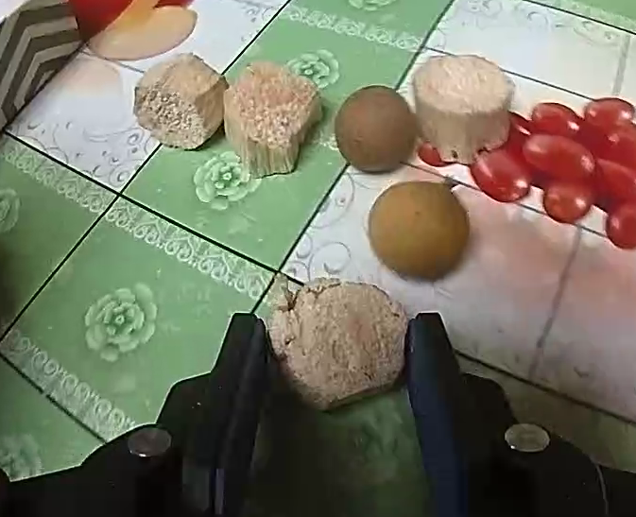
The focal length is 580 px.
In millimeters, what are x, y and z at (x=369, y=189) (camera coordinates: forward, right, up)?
(161, 14, 19)

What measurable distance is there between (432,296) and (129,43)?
0.504 ft

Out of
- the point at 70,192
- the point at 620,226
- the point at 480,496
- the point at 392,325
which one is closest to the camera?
the point at 480,496

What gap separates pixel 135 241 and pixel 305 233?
0.049 metres

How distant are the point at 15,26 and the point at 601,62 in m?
0.207

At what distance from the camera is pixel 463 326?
0.450ft

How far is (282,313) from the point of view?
0.122 metres

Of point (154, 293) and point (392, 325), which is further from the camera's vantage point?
point (154, 293)

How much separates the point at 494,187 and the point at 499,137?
0.015 m

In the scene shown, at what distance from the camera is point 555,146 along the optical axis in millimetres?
161

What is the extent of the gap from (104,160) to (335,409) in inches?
4.29

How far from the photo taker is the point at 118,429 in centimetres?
13.2

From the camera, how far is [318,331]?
118 millimetres

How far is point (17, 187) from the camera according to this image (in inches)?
6.94

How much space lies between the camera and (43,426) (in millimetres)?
132

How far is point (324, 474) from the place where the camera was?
0.403 feet

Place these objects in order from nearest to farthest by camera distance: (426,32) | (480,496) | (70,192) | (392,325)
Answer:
(480,496)
(392,325)
(70,192)
(426,32)

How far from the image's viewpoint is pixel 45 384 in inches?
5.47

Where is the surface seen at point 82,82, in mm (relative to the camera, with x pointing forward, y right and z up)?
(200, -90, 64)

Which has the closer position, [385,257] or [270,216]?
[385,257]

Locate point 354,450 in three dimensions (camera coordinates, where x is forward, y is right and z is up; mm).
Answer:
(125, 8, -43)

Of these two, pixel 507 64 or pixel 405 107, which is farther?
pixel 507 64

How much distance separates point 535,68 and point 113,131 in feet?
0.473
